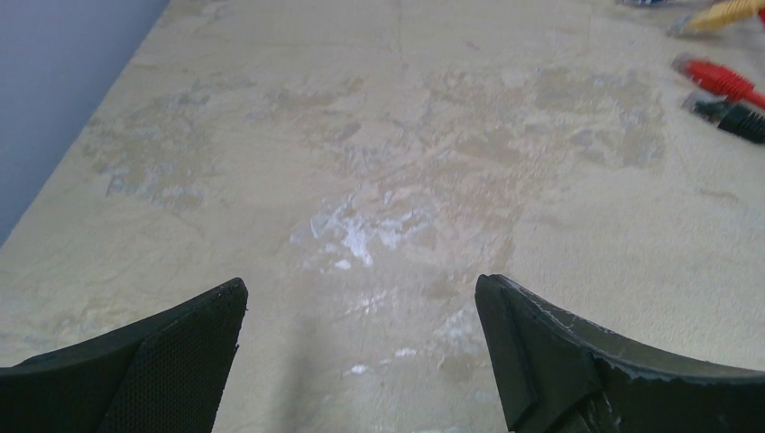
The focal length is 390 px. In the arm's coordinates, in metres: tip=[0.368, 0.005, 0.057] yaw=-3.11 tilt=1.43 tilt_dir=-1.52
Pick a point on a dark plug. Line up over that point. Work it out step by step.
Dark plug: pixel (735, 117)
Where the gripper would land: (384, 320)
Error right in the picture ≈ 0.194 m
Error up in the picture ≈ 0.099 m
Picture right, in the arm's axes = (cos(yaw), sin(yaw)) = (cos(-3.11), sin(-3.11)) = (-1.000, -0.032)
Picture up, in the arm's axes = (-sin(yaw), cos(yaw)) = (0.032, -1.000)
Move = error right * picture right + error up * picture up = 0.194 * (-1.000, -0.032) + 0.099 * (0.032, -1.000) = (-0.191, -0.105) m
New position = tip + move = (0.368, 0.005) + (-0.191, -0.105) = (0.177, -0.100) m
Distance to move = sqrt((-0.191)^2 + (-0.105)^2) = 0.218 m
Lined up already (within 0.02 m)? 0.218 >= 0.02, so no
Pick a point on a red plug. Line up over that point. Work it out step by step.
Red plug: pixel (717, 79)
Where the gripper would land: (384, 320)
Error right in the picture ≈ 0.198 m
Error up in the picture ≈ 0.129 m
Picture right, in the arm's axes = (cos(yaw), sin(yaw)) = (cos(-3.11), sin(-3.11)) = (-1.000, -0.032)
Picture up, in the arm's axes = (-sin(yaw), cos(yaw)) = (0.032, -1.000)
Move = error right * picture right + error up * picture up = 0.198 * (-1.000, -0.032) + 0.129 * (0.032, -1.000) = (-0.194, -0.135) m
New position = tip + move = (0.368, 0.005) + (-0.194, -0.135) = (0.174, -0.130) m
Distance to move = sqrt((-0.194)^2 + (-0.135)^2) = 0.236 m
Lined up already (within 0.02 m)? 0.236 >= 0.02, so no
